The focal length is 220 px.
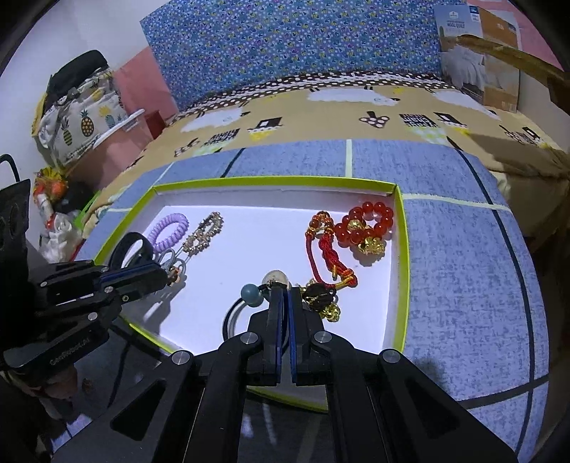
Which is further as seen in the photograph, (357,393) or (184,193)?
(184,193)

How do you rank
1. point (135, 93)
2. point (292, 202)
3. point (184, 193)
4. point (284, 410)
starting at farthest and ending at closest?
point (135, 93) → point (184, 193) → point (292, 202) → point (284, 410)

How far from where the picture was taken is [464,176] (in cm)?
17.4

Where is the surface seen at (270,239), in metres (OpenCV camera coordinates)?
(-0.011, 0.000, 0.179)

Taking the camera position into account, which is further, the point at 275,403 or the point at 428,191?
the point at 428,191

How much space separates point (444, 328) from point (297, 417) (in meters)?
0.100

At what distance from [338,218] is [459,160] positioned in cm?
19.1

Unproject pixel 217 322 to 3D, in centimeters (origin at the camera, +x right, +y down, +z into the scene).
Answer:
(-4.5, 5.8, 14.0)

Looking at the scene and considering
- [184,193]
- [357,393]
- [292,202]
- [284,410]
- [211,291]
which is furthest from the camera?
[184,193]

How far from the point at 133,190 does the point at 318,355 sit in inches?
16.67

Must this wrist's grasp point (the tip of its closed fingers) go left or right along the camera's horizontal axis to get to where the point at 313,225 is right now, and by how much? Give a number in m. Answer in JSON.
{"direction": "right", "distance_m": 0.022}

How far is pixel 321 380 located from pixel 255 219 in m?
0.154

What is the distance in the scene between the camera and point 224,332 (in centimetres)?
12.8

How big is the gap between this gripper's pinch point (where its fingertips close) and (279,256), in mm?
44

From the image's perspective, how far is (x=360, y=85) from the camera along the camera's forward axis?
0.760 metres

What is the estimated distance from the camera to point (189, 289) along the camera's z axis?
0.164 m

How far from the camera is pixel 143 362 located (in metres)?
0.125

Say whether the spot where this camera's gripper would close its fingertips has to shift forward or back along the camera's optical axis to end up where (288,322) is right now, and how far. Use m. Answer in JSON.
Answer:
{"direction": "back", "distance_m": 0.032}

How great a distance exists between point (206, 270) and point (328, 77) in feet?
3.850

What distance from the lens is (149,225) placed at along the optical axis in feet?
0.800

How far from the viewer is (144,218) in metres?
0.238

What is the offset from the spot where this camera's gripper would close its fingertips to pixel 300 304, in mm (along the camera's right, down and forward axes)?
(7, -5, -26)

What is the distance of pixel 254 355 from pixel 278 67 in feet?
4.349

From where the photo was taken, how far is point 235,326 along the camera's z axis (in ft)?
0.444

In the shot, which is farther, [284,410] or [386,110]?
[386,110]

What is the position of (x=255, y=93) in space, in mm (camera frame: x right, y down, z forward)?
(-139, -718, 907)

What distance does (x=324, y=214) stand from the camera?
17.2 cm
